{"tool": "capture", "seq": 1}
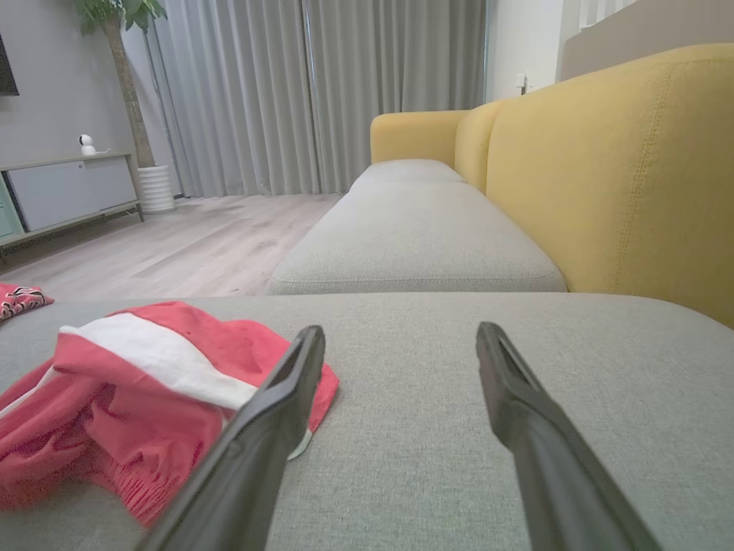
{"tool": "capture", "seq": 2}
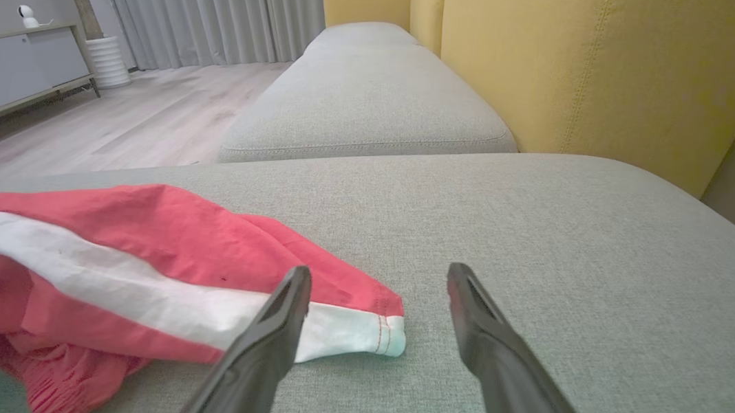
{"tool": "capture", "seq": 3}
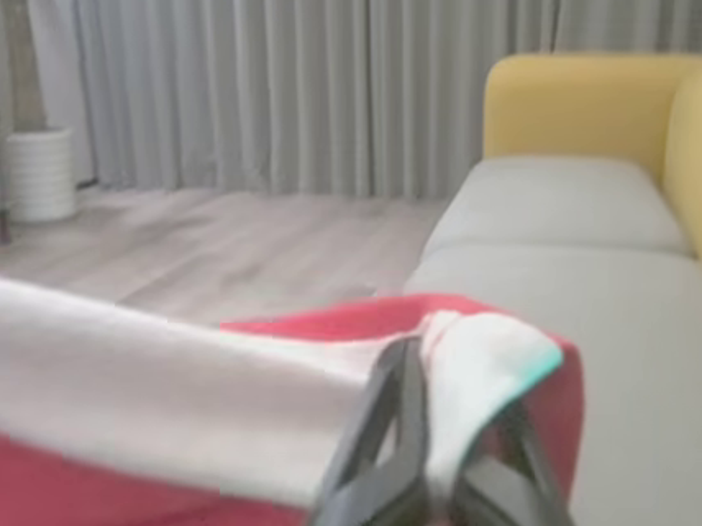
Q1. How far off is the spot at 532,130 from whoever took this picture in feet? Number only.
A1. 9.0

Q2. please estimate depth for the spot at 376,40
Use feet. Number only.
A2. 12.3

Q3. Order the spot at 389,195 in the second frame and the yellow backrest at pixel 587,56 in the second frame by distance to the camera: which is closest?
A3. spot at 389,195 in the second frame

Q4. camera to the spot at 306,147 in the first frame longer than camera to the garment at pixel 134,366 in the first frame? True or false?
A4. true

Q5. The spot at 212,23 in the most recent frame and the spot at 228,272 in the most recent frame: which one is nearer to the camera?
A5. spot at 228,272 in the most recent frame

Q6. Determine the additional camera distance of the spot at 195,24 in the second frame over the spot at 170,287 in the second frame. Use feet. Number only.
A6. 10.9

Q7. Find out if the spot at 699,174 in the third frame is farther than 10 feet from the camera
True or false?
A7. false

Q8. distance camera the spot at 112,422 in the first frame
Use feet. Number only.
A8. 0.7

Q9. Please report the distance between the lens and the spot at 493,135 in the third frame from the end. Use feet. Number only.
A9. 4.9

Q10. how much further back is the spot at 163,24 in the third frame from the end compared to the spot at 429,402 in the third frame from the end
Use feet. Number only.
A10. 10.8

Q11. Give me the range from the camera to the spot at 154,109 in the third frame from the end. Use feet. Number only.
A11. 12.1

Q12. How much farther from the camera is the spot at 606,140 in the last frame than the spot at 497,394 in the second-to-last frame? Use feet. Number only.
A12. 8.5

